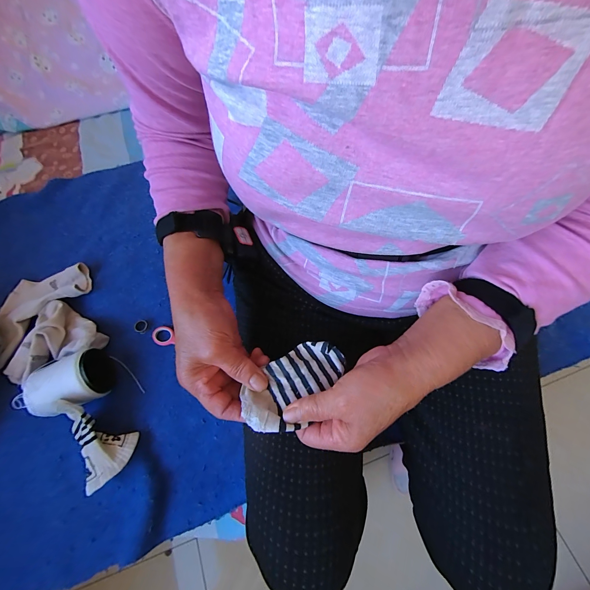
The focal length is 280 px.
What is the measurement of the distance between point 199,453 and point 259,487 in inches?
6.99

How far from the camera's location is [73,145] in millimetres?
670

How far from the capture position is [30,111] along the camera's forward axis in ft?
2.251

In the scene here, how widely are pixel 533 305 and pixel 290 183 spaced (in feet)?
0.696

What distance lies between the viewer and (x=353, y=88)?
0.477 ft

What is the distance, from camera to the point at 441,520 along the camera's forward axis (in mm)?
300

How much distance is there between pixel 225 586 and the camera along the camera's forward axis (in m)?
2.026

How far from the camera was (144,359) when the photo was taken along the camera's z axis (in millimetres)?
452

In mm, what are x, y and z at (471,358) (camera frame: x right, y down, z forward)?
(142, 51, 225)

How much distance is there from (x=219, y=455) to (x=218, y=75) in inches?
17.71

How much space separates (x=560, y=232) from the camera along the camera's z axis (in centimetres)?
22.3

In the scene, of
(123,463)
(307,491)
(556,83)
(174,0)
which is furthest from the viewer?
(123,463)

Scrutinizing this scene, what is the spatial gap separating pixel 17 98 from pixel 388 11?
96.8 cm

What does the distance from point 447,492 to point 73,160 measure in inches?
36.40

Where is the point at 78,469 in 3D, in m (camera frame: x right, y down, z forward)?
(-0.306, 0.246, 0.395)

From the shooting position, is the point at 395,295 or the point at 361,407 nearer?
the point at 361,407

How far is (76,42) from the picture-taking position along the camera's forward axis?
2.258ft

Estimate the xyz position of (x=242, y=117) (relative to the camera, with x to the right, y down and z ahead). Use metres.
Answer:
(-0.035, -0.118, 0.185)

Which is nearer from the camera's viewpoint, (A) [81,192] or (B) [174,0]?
(B) [174,0]

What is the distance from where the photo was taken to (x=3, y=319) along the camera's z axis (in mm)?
463

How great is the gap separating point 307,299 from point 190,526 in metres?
0.361

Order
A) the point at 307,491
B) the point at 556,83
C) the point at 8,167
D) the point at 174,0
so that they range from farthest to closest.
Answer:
the point at 8,167
the point at 307,491
the point at 174,0
the point at 556,83

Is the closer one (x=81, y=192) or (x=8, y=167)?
(x=81, y=192)
